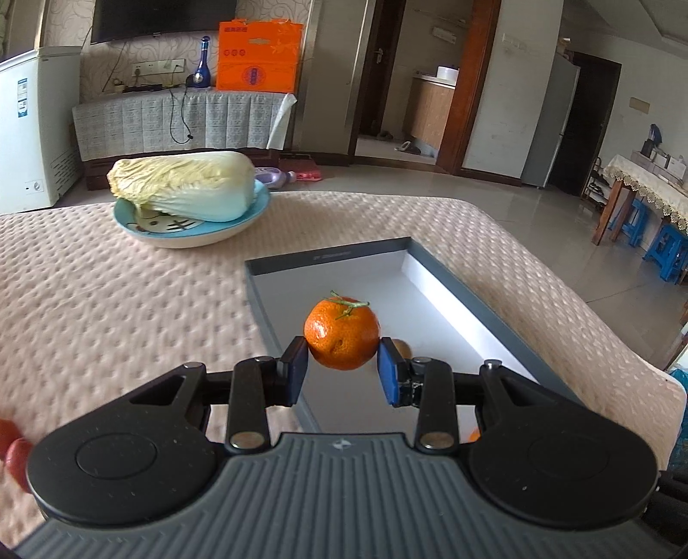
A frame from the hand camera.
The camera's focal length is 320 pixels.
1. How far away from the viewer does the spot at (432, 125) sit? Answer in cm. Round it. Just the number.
282
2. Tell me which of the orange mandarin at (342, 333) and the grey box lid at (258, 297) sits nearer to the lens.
orange mandarin
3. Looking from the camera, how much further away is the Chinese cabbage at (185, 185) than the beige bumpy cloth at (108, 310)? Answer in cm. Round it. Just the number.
9
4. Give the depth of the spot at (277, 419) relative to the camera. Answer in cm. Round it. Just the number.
19
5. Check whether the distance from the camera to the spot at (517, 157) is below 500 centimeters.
Yes.
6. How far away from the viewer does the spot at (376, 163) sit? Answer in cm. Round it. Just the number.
238
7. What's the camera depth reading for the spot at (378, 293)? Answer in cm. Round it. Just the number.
31
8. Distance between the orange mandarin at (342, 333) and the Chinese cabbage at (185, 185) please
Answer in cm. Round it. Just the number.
28
